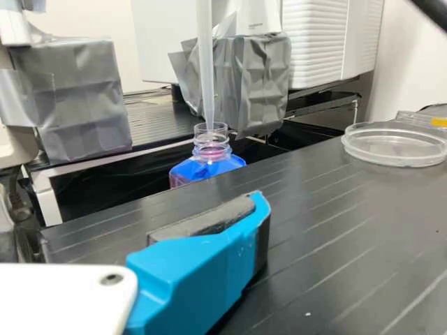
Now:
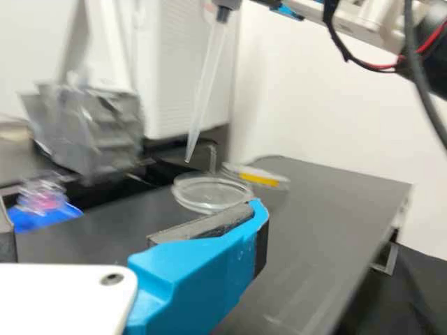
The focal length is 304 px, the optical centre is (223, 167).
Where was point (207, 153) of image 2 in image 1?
[347, 107]
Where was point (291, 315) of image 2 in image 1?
out of view
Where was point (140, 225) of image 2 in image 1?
[318, 177]
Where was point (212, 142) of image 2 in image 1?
[352, 93]
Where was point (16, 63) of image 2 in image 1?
[159, 27]
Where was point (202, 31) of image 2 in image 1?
out of view
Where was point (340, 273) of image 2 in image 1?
out of view
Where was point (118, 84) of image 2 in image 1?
[269, 26]
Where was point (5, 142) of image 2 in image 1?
[154, 106]
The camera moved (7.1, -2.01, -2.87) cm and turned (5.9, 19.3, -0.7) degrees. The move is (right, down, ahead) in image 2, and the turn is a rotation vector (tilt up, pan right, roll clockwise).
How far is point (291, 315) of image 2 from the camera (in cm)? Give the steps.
Same point in image 1: out of view, so can't triangulate
Depth by eye ≈ 19.2 cm
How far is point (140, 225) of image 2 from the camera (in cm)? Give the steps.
Same point in image 1: (318, 177)
Lens distortion: small
With the camera's turn undone = (318, 177) rotated by (-5.9, -19.3, 0.7) degrees = (213, 208)
Disparity in x = 213 − 140 = 73 px
Pixels from centre = 213 − 223 = -10 px
Depth = (focal length × move right − pixels from centre × move ahead) / disparity = (304 × 7.1 − (-10) × (-2.87)) / 73 = (2158.4 − 28.7) / 73 = 2129.7 / 73 = 29.2 cm
